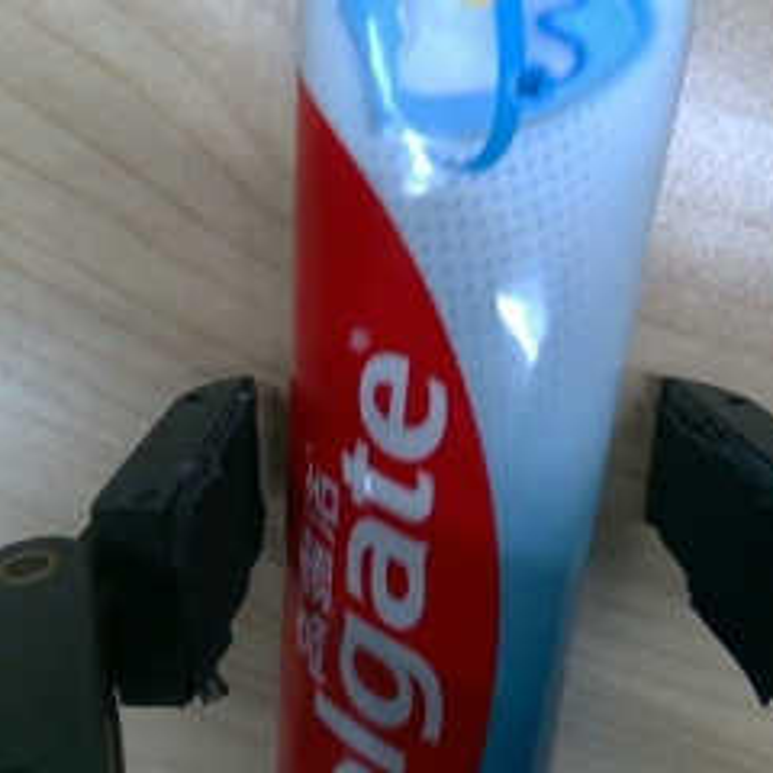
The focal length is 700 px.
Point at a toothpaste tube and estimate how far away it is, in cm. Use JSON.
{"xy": [487, 104], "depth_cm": 6.1}
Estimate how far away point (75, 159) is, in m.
0.099
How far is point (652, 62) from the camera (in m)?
0.064
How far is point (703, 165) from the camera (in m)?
0.096
